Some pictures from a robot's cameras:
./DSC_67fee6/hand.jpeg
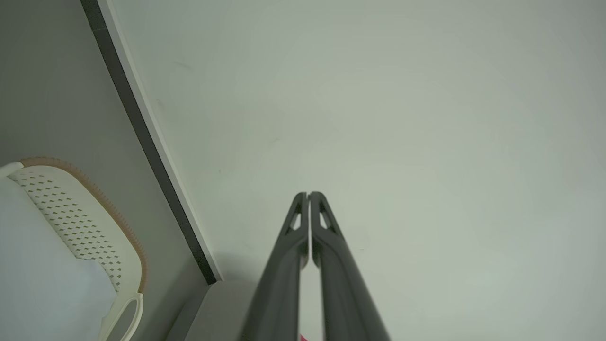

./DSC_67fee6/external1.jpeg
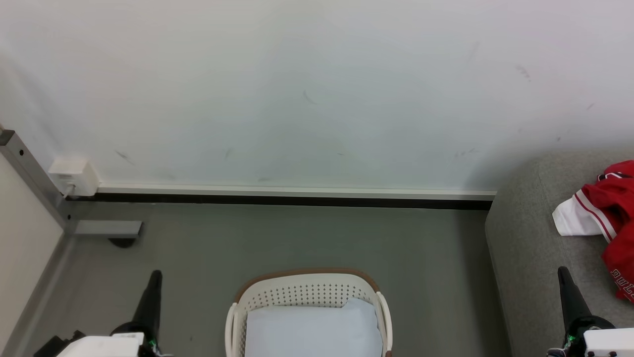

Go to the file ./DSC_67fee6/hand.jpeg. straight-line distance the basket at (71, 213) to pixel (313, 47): 559 mm
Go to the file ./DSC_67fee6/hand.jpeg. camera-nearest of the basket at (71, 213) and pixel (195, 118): The basket at (71, 213)
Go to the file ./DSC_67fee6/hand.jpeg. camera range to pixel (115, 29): 494 mm
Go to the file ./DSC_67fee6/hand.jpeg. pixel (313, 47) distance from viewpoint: 501 mm
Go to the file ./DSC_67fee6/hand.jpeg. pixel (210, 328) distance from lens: 604 mm
